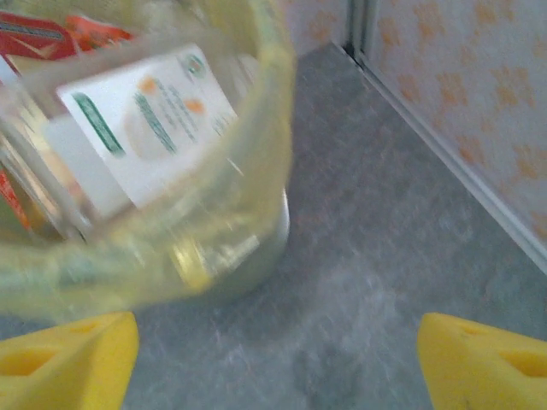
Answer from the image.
**Question:** Which side of centre, left or right, is the only one the white label at (146,119) is present in?
(a) right
(b) left
**Answer:** b

**Question:** One statement says the white label at (146,119) is right of the image centre; another says it is left. Which should be rejected, the second or the first?
(a) the first
(b) the second
**Answer:** a

